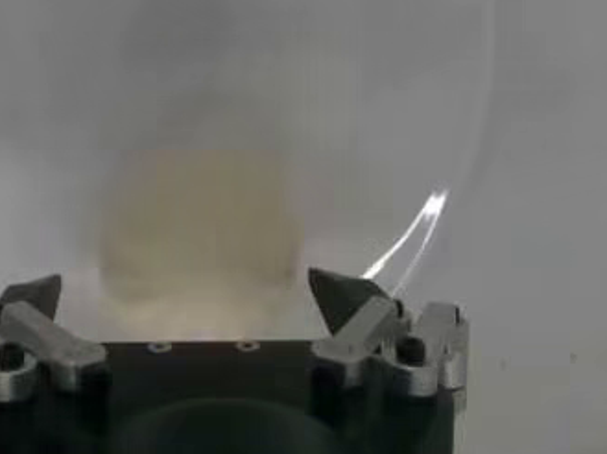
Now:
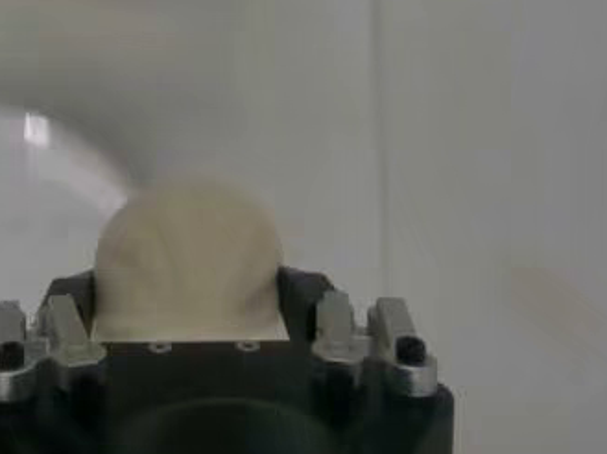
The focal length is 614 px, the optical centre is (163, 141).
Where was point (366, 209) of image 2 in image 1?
out of view
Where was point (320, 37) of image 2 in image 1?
out of view
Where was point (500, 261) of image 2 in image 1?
out of view
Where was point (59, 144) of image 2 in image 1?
out of view
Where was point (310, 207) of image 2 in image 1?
out of view
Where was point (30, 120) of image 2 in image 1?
out of view
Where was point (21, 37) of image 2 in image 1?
out of view
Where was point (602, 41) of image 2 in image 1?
out of view
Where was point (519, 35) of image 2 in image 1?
out of view
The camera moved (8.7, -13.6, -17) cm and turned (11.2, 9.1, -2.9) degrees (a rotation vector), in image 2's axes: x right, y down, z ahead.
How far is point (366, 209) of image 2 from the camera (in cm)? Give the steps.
In image 1: out of view, so can't triangulate
Depth by eye ≈ 55.5 cm
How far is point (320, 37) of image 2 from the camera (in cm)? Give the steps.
In image 1: out of view, so can't triangulate
Depth by eye ≈ 55.1 cm
